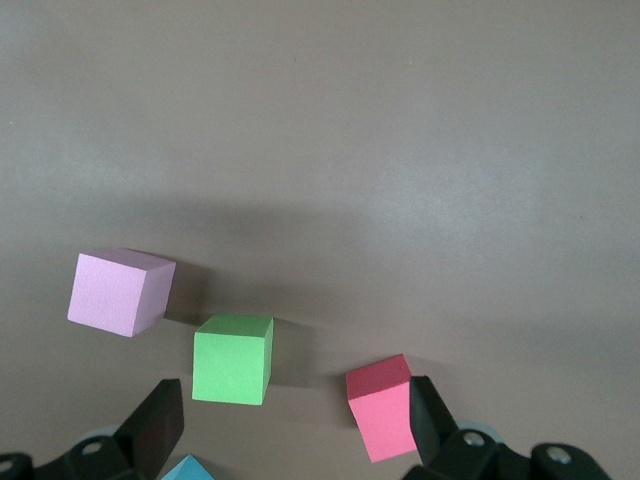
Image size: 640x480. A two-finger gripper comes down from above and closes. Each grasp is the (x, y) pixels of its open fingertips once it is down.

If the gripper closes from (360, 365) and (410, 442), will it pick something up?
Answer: Yes

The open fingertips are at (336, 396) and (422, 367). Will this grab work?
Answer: Yes

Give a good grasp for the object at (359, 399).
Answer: [[344, 412], [411, 400]]

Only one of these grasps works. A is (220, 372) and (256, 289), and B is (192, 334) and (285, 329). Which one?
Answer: B

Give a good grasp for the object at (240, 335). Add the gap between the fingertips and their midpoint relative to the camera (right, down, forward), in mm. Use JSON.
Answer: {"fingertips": [[190, 372], [284, 372]], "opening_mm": 89, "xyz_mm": [-79, 122, 359]}

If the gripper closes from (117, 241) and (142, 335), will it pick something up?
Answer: Yes

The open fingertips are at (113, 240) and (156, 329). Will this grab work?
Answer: Yes

